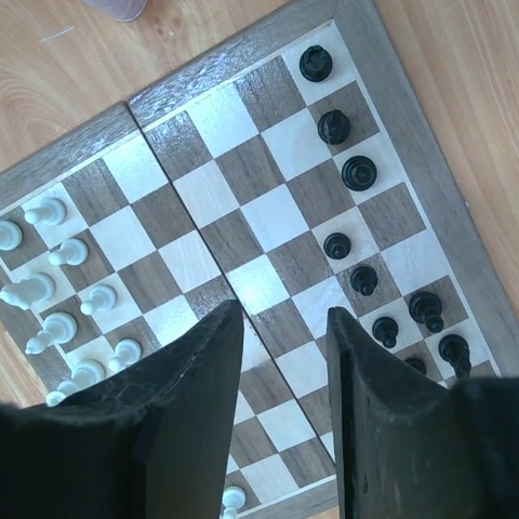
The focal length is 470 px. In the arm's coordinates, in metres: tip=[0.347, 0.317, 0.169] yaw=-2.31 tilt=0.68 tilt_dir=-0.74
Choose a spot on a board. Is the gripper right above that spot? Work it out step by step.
Board: at (193, 178)
Where the gripper would land: (293, 245)
Error right in the image ≈ -0.057 m
Error up in the image ≈ 0.039 m
Image right, in the arm's axes = (cos(yaw), sin(yaw)) = (cos(-2.31), sin(-2.31)) = (-0.674, -0.739)
Image up, in the arm's axes = (-sin(yaw), cos(yaw)) = (0.739, -0.674)
Move = error right × image right + error up × image up = -0.057 × (-0.674, -0.739) + 0.039 × (0.739, -0.674) = (0.067, 0.016) m
Target = tip + move = (0.347, 0.317) + (0.067, 0.016) = (0.414, 0.333) m
Distance to move = √(0.067² + 0.016²) = 0.069 m
Lined up (within 0.02 m)? 0.069 ≥ 0.02, so no
